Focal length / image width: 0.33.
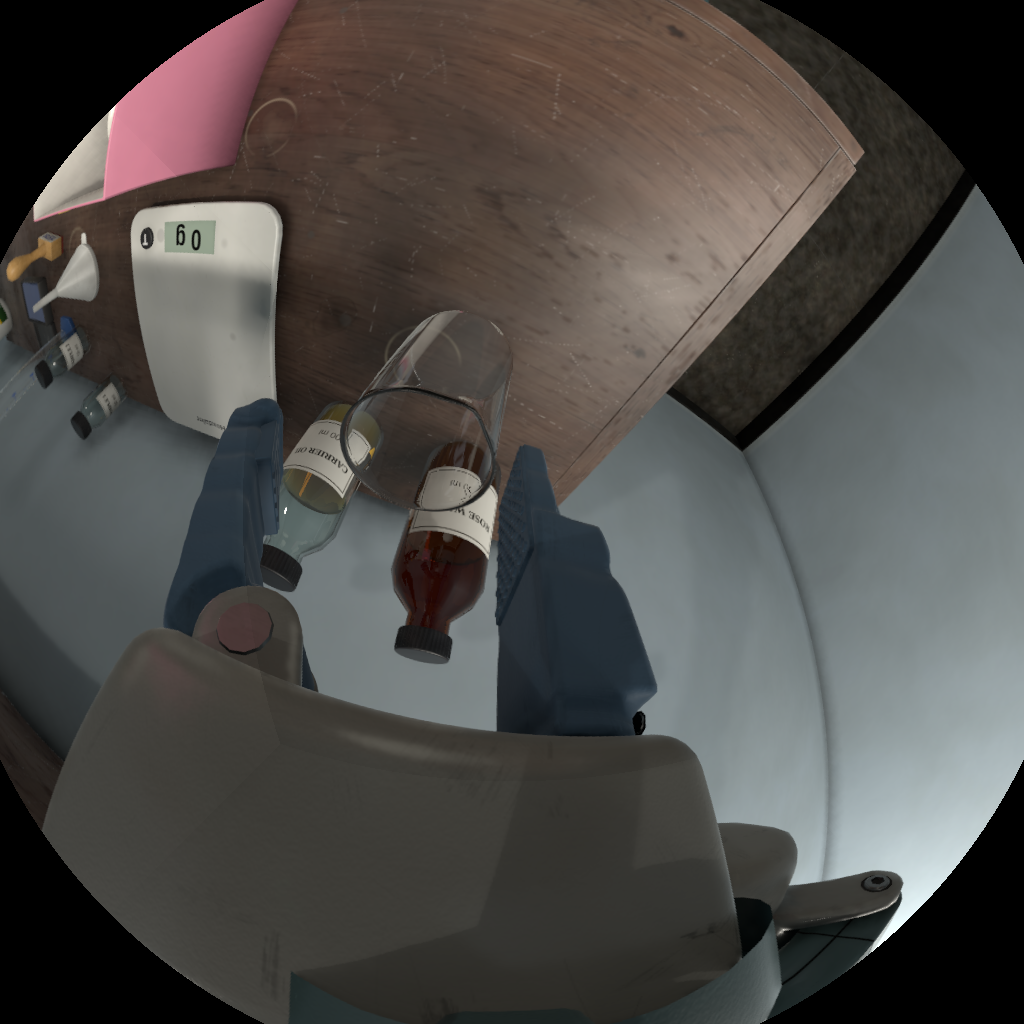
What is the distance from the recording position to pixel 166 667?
2.1 cm

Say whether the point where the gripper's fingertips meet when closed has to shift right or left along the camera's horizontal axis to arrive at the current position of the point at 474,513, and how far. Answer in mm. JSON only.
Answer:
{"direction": "left", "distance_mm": 22}

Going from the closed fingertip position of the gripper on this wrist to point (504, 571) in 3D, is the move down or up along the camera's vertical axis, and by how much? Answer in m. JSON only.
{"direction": "down", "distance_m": 0.032}

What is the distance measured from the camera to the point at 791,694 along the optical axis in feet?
1.539

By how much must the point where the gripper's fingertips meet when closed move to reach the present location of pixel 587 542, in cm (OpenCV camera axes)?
(2.1, 2.2, -6.0)

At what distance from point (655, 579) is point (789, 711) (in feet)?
1.510

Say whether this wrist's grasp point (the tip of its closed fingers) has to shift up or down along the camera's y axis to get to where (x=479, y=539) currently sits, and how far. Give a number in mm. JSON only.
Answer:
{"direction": "down", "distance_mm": 32}

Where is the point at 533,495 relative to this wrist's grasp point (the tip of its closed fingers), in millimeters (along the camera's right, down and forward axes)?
(8, 10, -45)

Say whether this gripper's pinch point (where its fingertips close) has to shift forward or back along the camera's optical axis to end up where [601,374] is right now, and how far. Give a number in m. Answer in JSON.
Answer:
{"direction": "forward", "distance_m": 0.055}

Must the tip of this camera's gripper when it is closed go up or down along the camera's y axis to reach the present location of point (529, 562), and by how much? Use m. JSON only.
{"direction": "down", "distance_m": 0.027}

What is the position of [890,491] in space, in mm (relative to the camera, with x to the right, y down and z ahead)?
(1000, -54, 503)

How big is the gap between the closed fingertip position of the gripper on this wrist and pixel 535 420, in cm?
10.4

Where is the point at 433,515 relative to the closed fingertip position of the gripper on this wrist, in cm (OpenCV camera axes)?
(-4.7, 1.7, 6.5)

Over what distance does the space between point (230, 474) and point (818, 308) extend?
139.0 centimetres

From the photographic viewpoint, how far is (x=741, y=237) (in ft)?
0.369

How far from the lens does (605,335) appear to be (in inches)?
7.01

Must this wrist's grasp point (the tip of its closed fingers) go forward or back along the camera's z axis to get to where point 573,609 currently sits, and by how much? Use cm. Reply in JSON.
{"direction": "back", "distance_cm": 8.3}

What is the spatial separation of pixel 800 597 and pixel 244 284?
1208 mm

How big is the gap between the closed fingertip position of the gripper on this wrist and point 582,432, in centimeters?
11.5

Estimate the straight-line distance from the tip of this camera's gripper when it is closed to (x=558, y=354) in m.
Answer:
0.099
